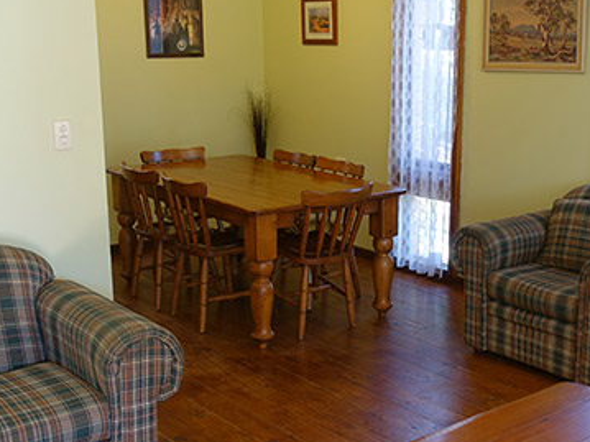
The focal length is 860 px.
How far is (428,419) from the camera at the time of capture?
363 cm

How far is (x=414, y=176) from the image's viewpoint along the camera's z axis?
229 inches

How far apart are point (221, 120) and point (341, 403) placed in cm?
377

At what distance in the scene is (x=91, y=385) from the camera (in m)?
2.85

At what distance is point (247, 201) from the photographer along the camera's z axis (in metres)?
4.65

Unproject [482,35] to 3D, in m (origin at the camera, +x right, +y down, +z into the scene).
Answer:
(1.15, -1.14, 5.24)

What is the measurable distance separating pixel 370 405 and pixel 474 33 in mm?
2592

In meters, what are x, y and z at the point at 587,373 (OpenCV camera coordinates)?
(1.33, 0.69, 3.79)

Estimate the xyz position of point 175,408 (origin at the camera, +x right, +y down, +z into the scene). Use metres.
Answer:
(-0.52, 0.82, 3.83)

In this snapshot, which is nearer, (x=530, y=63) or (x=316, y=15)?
(x=530, y=63)

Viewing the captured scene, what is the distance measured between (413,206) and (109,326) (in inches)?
133

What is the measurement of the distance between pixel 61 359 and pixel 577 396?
176 centimetres

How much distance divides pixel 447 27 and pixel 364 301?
181cm

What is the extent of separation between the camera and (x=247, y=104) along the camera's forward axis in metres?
7.25

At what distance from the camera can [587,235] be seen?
425 cm

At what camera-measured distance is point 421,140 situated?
18.9ft

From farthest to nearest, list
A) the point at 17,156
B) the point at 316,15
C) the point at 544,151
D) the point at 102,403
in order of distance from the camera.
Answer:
1. the point at 316,15
2. the point at 544,151
3. the point at 17,156
4. the point at 102,403

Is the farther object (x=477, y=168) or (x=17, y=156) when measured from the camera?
(x=477, y=168)

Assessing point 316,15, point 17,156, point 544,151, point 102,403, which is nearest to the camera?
point 102,403

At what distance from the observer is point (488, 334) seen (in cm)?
430

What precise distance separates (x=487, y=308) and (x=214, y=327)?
157 centimetres

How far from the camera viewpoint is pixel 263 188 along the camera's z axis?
5.03 metres
